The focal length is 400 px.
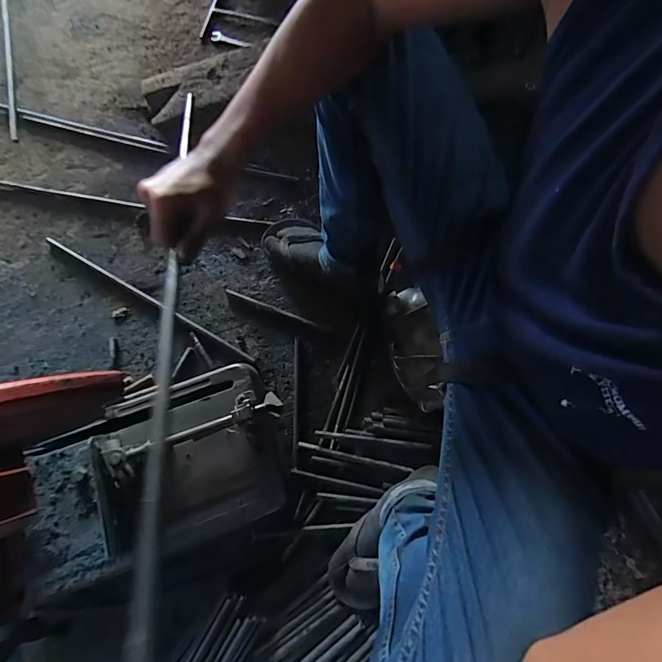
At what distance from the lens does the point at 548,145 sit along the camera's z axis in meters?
0.241

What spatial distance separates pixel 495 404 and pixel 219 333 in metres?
0.557

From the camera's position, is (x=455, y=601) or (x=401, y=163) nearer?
(x=455, y=601)

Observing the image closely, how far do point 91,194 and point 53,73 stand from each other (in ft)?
1.060

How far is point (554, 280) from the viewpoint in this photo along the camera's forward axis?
0.867 feet

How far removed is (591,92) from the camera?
0.655 ft

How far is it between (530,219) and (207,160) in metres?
0.316

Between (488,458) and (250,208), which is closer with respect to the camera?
(488,458)

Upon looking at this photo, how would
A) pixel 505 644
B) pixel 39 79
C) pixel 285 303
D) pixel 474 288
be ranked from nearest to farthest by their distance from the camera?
1. pixel 505 644
2. pixel 474 288
3. pixel 285 303
4. pixel 39 79

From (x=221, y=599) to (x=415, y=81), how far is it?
79.2cm

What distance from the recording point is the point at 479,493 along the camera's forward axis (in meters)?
0.384

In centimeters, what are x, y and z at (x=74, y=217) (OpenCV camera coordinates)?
(-52.7, -23.7, 86.3)

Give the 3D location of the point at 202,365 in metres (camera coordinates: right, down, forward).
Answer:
(-0.238, 0.063, 0.779)

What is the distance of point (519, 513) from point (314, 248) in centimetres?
55.6

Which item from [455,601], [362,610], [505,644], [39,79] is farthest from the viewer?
[39,79]

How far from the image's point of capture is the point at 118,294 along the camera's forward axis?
81.9cm

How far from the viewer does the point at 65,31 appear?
0.964 m

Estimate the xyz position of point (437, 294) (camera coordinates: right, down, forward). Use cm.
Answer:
(13.2, -4.5, 48.7)

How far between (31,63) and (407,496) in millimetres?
1206

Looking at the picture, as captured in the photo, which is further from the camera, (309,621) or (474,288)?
(309,621)

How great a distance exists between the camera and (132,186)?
2.866 feet

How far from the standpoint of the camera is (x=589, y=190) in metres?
0.214

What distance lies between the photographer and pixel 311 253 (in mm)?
766
